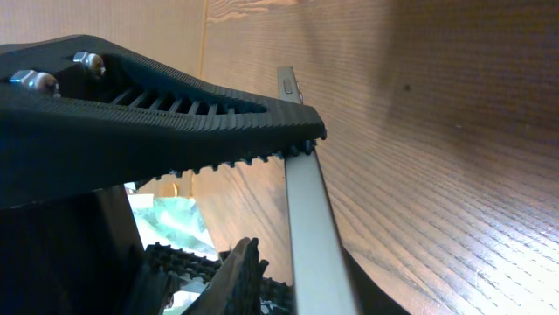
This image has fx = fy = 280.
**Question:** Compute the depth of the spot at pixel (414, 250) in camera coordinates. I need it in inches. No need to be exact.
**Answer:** 7 in

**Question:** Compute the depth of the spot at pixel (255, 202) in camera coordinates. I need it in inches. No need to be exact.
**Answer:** 15 in

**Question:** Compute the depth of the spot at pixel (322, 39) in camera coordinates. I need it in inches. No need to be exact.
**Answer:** 10 in

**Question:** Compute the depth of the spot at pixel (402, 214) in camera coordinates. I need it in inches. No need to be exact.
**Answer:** 7 in

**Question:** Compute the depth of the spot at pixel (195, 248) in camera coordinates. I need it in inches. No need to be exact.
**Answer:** 34 in

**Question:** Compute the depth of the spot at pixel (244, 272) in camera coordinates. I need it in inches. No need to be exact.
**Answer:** 3 in

